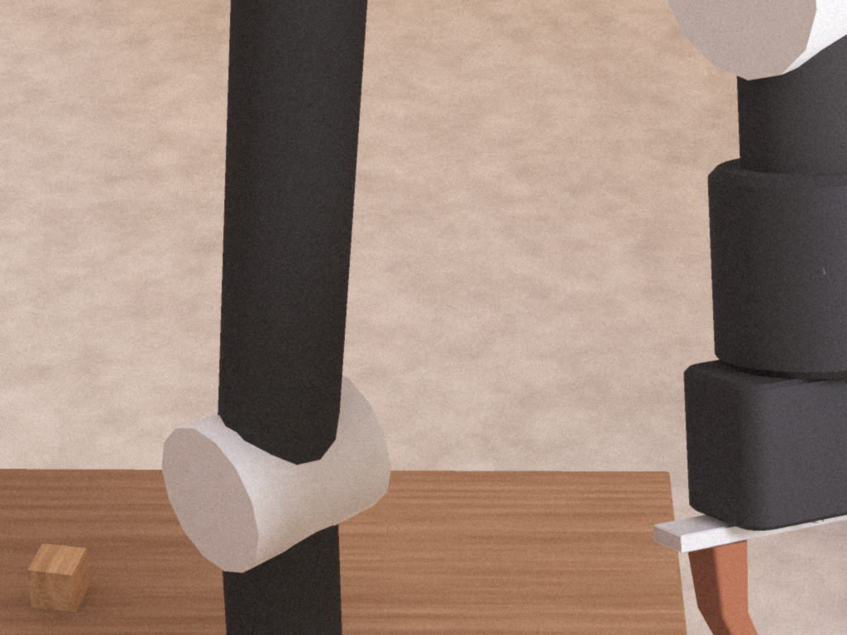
depth to the spot at pixel <277, 583>: 43 inches
the spot at pixel <266, 479> distance from viewpoint: 41 inches
distance to the spot at pixel <141, 632> minus distance to the spot at pixel <716, 363>: 16 inches
estimated depth of the block near <59, 577>: 49 inches
the spot at pixel <68, 575> z-depth: 49 inches
